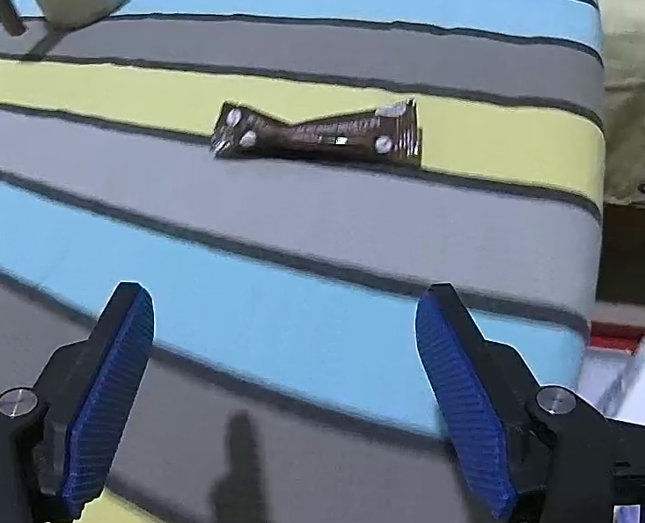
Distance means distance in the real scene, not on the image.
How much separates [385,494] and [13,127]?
0.292 meters

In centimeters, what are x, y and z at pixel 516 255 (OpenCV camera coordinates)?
(7.1, 0.0, 19.0)

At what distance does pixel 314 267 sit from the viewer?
20.2 centimetres

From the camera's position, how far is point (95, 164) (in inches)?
10.05

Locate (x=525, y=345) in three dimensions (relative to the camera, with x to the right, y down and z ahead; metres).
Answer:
(0.067, 0.030, 0.171)

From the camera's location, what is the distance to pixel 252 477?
163 mm

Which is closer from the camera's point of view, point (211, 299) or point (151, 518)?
point (151, 518)

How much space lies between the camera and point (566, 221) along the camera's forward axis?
193 millimetres

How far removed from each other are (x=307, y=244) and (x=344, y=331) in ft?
0.133

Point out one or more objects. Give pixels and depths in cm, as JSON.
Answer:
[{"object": "brown wrapper", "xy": [318, 132], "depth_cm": 22.9}]

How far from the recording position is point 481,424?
83mm

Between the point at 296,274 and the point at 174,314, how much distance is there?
0.048 metres

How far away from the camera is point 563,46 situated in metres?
0.246

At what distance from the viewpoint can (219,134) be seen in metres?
0.243

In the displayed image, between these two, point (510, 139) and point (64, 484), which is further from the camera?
point (510, 139)

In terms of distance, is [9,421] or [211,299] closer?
[9,421]

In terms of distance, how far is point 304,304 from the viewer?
0.195 meters

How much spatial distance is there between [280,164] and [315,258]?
2.08 inches
